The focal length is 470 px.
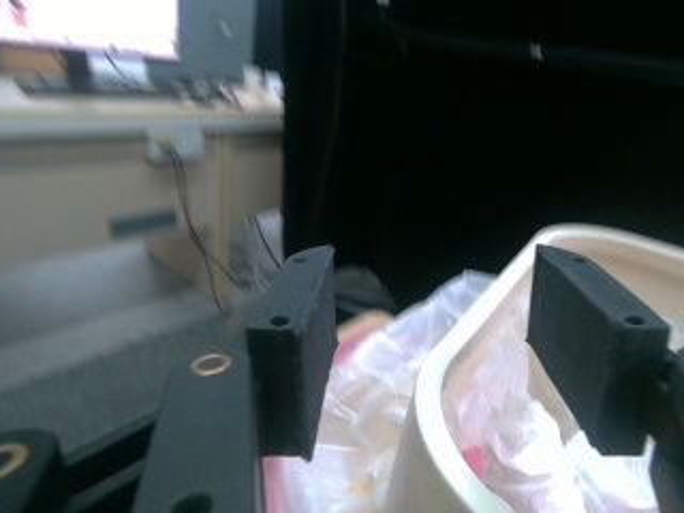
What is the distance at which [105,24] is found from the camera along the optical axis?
1.503m

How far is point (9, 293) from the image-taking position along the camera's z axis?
167.0 centimetres

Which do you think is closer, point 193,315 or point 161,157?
point 161,157

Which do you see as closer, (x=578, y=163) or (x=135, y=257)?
(x=578, y=163)

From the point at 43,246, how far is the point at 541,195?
52.20 inches

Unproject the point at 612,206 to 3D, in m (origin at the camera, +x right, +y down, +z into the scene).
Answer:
(0.640, -0.119, 1.040)

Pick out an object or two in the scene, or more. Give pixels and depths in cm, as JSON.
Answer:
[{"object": "bright screen", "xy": [69, 24], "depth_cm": 144.7}, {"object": "desk", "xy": [60, 118], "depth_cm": 121.0}]

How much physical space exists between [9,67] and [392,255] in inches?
52.15

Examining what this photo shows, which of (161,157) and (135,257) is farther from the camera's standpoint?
(135,257)

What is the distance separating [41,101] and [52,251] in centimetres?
39.2

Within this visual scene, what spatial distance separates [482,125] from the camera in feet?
4.013

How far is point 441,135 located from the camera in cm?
132.1

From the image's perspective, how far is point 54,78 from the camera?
1.512m

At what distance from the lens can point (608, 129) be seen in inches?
39.41

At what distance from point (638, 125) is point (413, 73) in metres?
0.628

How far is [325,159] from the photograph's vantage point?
4.767 feet

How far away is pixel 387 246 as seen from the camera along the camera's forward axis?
1.574 meters

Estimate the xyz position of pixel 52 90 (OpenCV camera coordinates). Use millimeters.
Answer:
(-809, -466, 1380)
